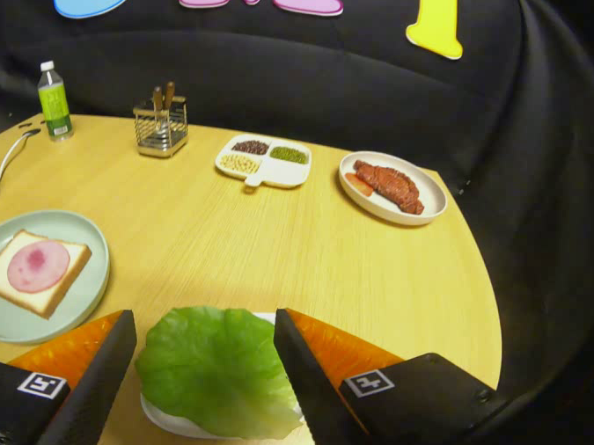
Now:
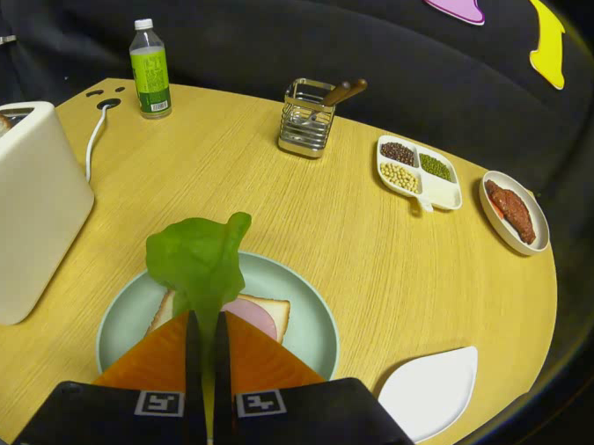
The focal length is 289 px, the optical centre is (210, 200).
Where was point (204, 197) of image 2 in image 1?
[67, 189]
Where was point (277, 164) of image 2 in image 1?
[132, 164]
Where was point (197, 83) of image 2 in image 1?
[99, 113]
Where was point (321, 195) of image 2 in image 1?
[157, 183]
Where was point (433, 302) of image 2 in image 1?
[244, 260]
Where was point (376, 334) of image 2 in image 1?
[166, 282]
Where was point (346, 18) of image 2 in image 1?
[209, 40]
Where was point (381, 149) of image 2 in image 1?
[233, 145]
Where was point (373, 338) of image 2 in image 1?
[164, 286]
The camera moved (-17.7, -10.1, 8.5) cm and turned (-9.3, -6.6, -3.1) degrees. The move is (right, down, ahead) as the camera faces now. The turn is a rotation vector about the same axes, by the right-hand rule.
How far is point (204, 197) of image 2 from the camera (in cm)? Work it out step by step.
In image 1: (67, 189)
Lens distortion: too large to triangulate
Estimated depth ≈ 36.7 cm
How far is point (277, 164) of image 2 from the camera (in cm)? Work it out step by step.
In image 1: (132, 164)
Lens distortion: too large to triangulate
Estimated depth ≈ 41.5 cm
